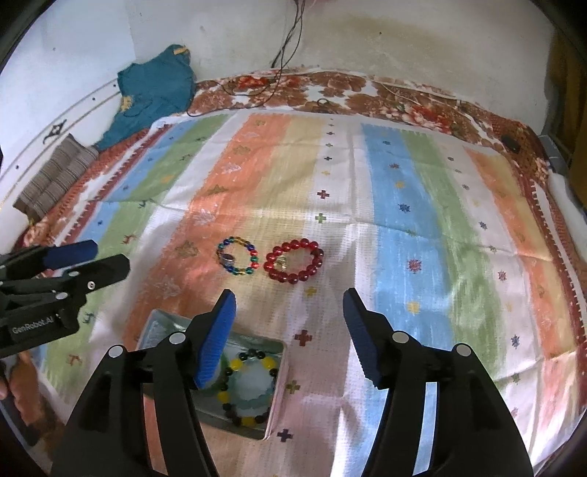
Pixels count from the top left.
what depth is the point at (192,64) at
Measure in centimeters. 75.8 centimeters
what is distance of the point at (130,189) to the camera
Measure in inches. 16.3 inches
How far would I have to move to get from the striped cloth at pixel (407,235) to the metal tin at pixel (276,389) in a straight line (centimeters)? 27.3 centimeters
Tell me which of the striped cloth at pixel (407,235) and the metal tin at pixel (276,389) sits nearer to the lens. the metal tin
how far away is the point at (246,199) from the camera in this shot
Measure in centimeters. 36.9 centimeters
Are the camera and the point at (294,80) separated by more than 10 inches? yes
